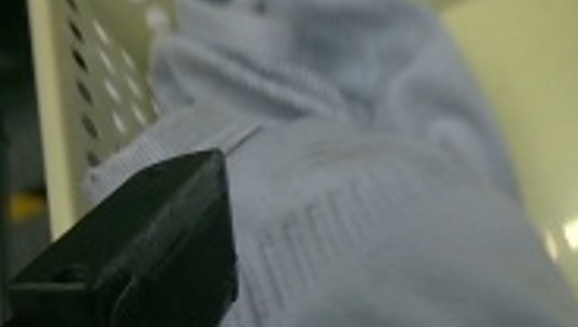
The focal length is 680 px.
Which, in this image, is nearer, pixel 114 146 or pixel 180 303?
pixel 180 303

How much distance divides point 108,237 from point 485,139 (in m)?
0.18

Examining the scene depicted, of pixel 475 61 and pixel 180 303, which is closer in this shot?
pixel 180 303

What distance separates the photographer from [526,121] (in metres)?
0.25

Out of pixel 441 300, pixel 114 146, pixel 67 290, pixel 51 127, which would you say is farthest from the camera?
pixel 114 146

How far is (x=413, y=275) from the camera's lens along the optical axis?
0.592 feet

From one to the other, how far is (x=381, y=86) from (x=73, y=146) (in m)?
0.11

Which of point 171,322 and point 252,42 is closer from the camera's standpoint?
point 171,322

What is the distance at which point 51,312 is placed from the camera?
73 mm

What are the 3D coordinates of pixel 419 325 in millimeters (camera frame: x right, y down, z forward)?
(34, 42, 173)

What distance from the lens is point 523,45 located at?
27.3 centimetres

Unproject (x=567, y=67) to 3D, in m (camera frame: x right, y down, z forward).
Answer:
(0.110, -0.039, 0.259)

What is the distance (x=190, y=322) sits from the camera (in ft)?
0.30

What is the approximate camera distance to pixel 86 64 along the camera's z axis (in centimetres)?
25.6

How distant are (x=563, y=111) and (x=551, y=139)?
14 millimetres

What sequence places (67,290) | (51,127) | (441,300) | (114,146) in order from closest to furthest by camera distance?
1. (67,290)
2. (441,300)
3. (51,127)
4. (114,146)

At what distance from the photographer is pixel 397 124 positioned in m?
0.25

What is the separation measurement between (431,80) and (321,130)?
0.04 meters

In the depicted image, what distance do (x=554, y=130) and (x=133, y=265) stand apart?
0.671ft

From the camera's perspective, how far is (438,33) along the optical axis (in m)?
0.26

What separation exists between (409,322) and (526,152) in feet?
0.34

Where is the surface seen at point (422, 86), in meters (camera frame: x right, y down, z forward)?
(0.050, -0.029, 0.252)

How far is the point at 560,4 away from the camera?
0.909 ft
